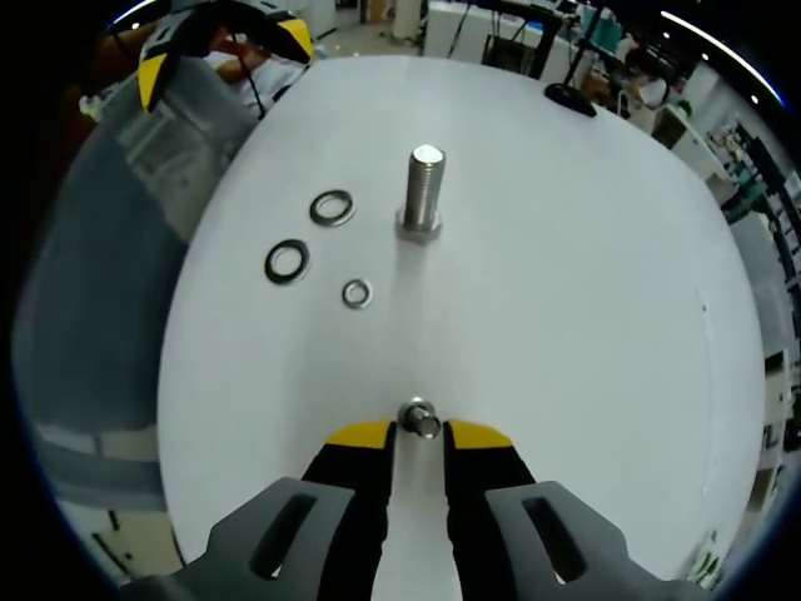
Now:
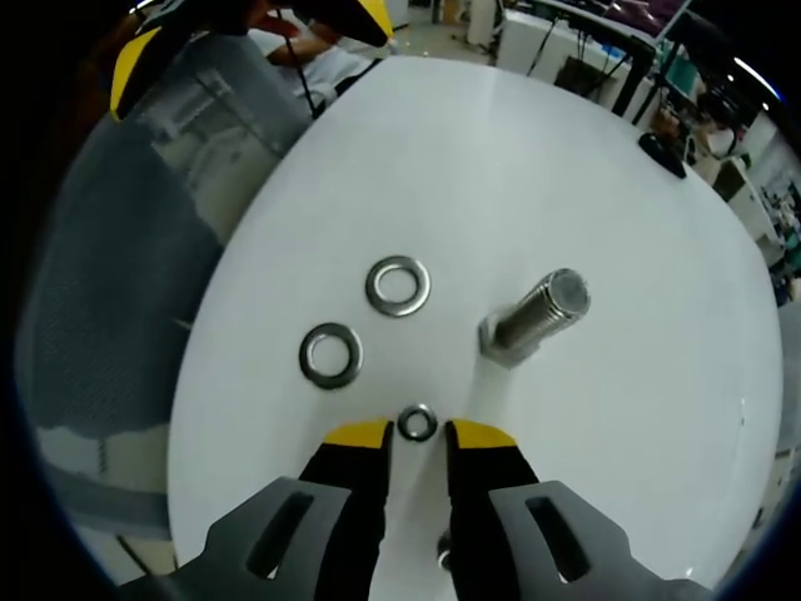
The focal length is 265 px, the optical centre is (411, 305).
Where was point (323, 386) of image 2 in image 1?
[285, 284]
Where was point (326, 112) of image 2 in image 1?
[268, 114]
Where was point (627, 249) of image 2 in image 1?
[523, 162]
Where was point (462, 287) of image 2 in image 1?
[379, 201]
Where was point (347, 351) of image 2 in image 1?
[300, 256]
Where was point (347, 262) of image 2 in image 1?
[295, 203]
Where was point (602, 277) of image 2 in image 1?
[498, 181]
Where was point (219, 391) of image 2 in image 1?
[203, 319]
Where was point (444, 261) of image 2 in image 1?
[365, 188]
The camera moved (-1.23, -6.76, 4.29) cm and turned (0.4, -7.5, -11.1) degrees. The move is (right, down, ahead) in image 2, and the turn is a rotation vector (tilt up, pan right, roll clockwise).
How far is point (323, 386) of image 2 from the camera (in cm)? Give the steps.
In image 1: (285, 284)
Lens distortion: too large to triangulate
Depth by eye ≈ 12.6 cm
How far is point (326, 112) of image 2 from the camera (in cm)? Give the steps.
In image 1: (268, 114)
Lens distortion: too large to triangulate
Depth by eye ≈ 21.9 cm
